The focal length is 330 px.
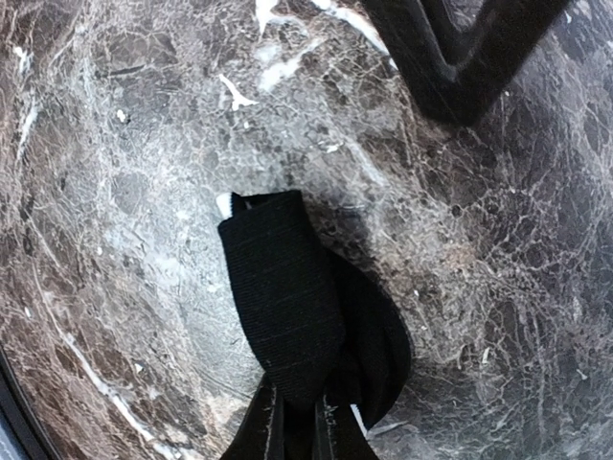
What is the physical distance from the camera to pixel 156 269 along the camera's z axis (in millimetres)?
107

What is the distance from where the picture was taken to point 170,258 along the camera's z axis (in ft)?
0.35

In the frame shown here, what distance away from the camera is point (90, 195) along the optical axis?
110 mm

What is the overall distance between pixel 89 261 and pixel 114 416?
7.0 centimetres

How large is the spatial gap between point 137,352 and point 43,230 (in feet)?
0.23

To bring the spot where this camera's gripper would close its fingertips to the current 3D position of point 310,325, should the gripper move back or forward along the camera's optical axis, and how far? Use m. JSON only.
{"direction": "back", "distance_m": 0.018}

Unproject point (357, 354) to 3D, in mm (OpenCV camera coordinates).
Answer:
(18, 37, 91)

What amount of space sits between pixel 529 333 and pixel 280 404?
0.281 ft

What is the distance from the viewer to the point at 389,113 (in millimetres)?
95

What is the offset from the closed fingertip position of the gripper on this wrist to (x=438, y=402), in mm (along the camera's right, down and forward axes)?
(48, 7, 1)

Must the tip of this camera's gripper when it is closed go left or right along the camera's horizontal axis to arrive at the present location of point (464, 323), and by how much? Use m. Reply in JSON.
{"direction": "right", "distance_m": 0.053}

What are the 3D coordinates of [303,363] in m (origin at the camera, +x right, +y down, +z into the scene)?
(0.001, 0.032, 0.075)

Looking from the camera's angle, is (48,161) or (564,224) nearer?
(564,224)

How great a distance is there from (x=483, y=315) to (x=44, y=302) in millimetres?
177

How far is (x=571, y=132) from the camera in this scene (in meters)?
0.09

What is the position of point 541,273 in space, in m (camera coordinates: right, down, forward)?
(0.082, 0.015, 0.088)

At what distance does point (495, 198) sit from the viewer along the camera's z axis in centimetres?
9.1

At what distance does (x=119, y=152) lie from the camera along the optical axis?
4.25 inches

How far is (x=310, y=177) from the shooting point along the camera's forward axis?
0.10m

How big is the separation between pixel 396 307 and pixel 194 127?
0.286ft

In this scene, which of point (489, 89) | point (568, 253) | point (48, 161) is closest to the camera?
point (489, 89)

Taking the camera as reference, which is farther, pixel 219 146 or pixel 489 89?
pixel 219 146

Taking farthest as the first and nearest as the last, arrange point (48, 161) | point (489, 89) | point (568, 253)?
1. point (48, 161)
2. point (568, 253)
3. point (489, 89)

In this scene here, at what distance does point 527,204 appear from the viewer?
0.09 meters

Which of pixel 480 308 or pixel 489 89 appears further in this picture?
pixel 480 308

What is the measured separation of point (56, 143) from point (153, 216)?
6.4 cm

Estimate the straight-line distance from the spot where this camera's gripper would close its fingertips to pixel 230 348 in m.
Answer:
0.03
